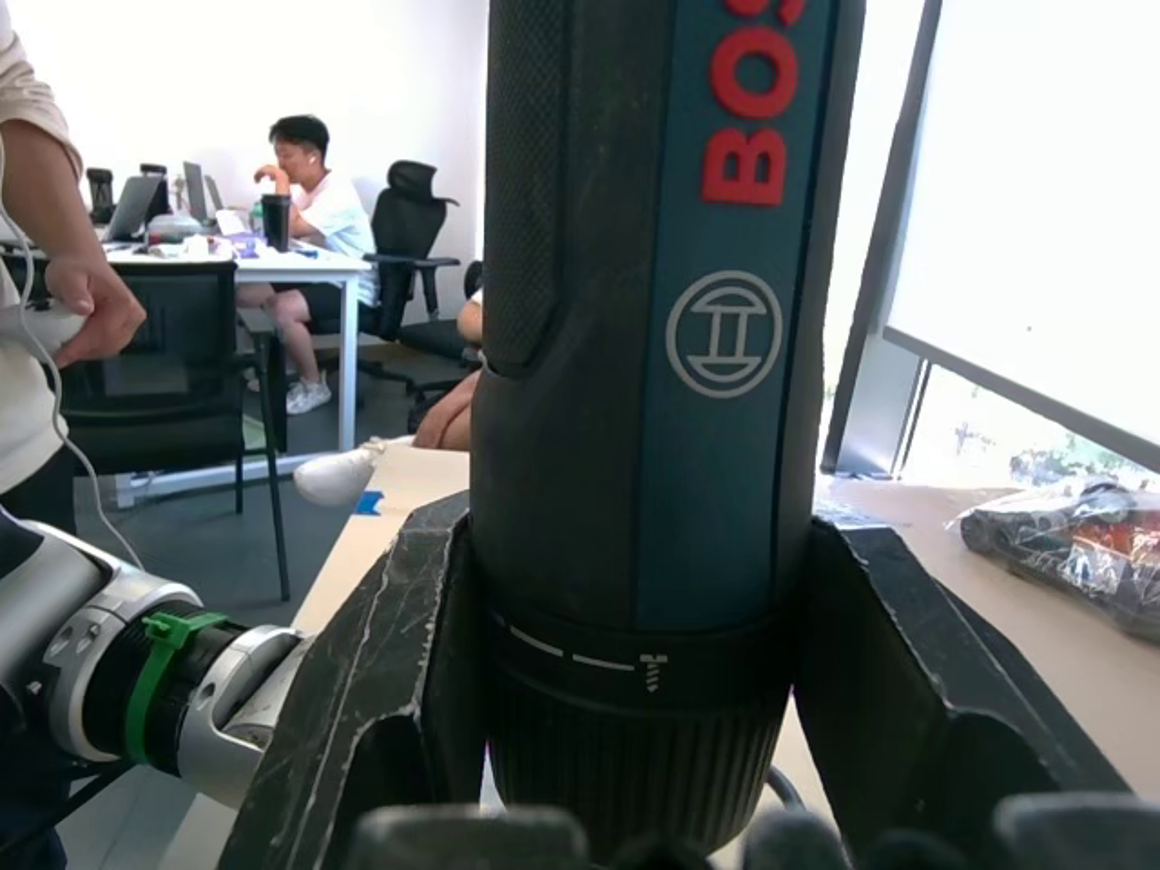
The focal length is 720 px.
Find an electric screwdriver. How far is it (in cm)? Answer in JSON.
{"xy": [666, 136], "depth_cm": 5.9}
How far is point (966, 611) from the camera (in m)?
0.066
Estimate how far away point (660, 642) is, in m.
0.071
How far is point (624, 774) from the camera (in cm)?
7.8
